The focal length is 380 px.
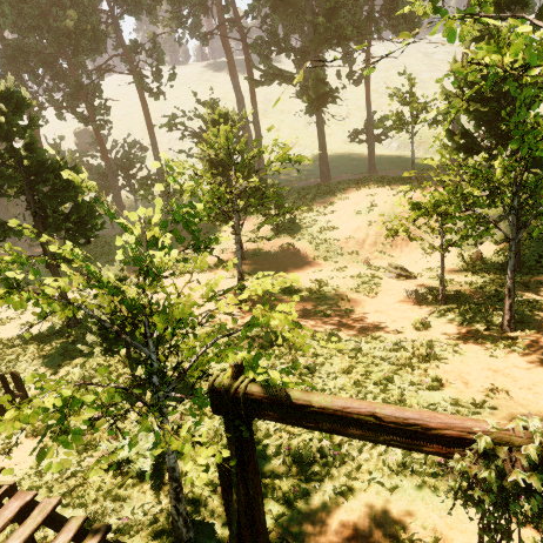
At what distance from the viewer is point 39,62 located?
101 feet

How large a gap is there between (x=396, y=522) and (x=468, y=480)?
12.1ft

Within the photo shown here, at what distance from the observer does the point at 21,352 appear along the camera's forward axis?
45.3 ft

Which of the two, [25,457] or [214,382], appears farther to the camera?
[25,457]

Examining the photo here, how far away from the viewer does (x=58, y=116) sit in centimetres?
3392

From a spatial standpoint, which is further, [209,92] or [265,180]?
[209,92]

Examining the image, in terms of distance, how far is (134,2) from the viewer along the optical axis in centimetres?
3229

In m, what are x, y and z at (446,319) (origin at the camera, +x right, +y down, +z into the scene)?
(6.85, 1.87, 14.15)

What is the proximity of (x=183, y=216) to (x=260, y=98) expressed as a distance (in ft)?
236

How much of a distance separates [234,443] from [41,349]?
12.3 meters

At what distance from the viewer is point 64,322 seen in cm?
1588

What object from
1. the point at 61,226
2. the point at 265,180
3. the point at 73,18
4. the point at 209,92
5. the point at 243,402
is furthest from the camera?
the point at 209,92

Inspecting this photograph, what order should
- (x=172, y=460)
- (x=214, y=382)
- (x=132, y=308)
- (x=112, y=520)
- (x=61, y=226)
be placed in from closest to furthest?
1. (x=214, y=382)
2. (x=132, y=308)
3. (x=172, y=460)
4. (x=112, y=520)
5. (x=61, y=226)

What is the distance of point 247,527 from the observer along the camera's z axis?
4.96m

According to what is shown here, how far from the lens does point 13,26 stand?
29342mm

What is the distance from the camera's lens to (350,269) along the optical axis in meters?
20.1

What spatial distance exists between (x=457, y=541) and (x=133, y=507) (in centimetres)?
543

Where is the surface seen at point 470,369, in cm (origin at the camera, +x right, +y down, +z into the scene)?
(575, 283, 1030)

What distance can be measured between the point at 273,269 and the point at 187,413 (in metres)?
13.2

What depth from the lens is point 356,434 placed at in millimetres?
3600

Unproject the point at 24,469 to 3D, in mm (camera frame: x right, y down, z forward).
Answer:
(-4980, 4034, 7819)

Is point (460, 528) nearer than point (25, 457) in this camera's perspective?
Yes

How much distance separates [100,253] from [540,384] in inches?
1142
